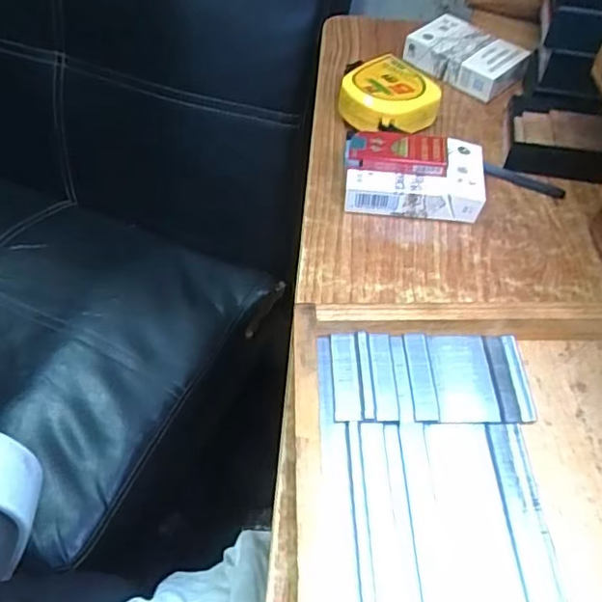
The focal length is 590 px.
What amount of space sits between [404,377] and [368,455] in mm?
49

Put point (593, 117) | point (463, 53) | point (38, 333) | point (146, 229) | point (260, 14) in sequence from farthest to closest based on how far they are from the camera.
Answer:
1. point (146, 229)
2. point (38, 333)
3. point (260, 14)
4. point (463, 53)
5. point (593, 117)

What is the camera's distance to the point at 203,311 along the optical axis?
803mm

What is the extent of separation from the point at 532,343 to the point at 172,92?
58.8 cm

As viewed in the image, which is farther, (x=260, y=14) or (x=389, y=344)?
(x=260, y=14)

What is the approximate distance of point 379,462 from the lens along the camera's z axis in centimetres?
28.6

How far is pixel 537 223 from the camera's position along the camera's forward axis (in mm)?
396

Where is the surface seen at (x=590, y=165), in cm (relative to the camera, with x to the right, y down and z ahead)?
(20.4, -9.6, 41.4)

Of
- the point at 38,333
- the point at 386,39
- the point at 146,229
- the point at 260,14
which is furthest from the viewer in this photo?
the point at 146,229

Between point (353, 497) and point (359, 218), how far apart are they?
191mm

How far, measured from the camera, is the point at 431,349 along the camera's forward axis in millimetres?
324

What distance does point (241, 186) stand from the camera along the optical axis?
80.6 centimetres

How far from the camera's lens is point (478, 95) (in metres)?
0.47

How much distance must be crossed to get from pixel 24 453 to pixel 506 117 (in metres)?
0.45

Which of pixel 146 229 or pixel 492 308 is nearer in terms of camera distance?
pixel 492 308

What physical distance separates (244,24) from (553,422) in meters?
0.58

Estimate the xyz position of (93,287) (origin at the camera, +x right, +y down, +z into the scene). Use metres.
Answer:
(-0.278, -0.017, 0.784)

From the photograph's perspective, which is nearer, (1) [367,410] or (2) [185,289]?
(1) [367,410]

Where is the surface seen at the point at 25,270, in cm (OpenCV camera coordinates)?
(-38.1, -4.2, 81.2)

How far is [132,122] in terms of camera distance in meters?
0.83

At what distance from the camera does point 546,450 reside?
0.29 metres

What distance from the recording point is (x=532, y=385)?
31.7 cm
